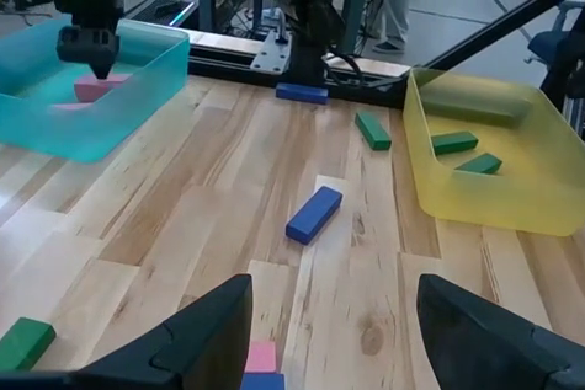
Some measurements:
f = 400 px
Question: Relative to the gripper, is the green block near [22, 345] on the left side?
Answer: yes

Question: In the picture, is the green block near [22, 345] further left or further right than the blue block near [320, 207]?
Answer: left

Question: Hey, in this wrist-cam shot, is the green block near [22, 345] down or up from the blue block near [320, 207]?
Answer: down

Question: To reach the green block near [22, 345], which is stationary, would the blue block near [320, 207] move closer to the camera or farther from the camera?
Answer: closer

